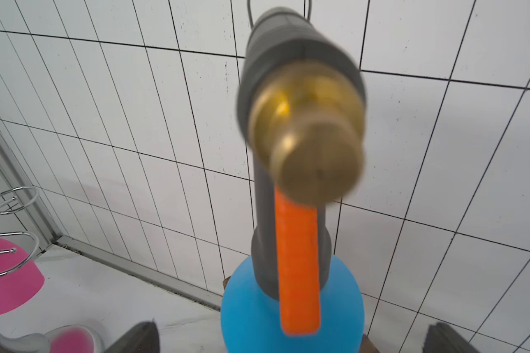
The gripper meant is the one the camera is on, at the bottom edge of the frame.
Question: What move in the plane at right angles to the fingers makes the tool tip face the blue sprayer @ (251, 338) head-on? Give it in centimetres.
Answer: Left by 2.4 cm and down by 5.6 cm.

